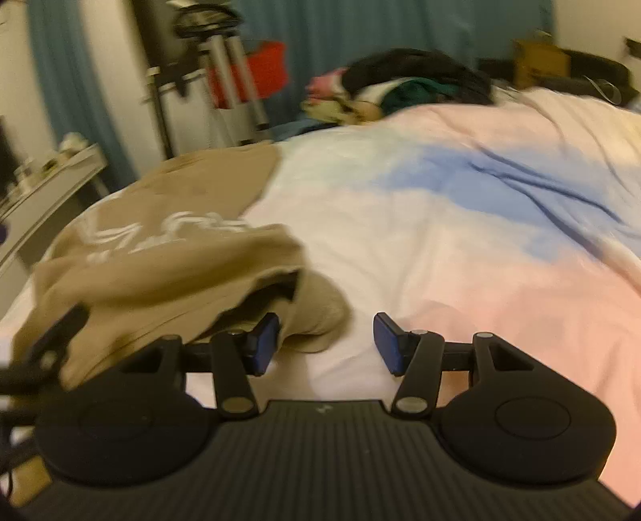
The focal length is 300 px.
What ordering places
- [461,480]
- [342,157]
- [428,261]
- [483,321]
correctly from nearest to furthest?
1. [461,480]
2. [483,321]
3. [428,261]
4. [342,157]

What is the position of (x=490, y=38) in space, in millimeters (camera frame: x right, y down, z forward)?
(847, -1091, 1057)

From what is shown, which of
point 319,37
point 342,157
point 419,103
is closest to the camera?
point 342,157

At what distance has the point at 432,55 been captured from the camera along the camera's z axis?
859 millimetres

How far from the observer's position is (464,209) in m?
0.249

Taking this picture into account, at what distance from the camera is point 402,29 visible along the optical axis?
1.087m

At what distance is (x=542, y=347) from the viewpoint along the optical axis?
13.4 cm

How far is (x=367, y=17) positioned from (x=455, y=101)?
617 mm

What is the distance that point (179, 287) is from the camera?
14.8 cm

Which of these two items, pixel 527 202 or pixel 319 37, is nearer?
pixel 527 202

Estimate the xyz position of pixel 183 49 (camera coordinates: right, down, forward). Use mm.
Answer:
(-806, -1150, 1262)

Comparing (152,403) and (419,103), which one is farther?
(419,103)

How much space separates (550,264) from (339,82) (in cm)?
103.2

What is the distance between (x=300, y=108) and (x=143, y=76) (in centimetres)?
97.2

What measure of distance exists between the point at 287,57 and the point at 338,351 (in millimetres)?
1424

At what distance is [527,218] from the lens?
22.2cm

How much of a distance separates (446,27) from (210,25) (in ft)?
3.426

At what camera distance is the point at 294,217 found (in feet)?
1.006

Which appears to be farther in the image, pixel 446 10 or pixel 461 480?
pixel 446 10

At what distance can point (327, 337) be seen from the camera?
0.167m

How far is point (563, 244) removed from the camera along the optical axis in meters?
0.189

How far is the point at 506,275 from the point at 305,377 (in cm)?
15.3

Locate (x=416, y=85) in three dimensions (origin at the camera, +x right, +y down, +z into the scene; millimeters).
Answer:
(312, -575, 882)
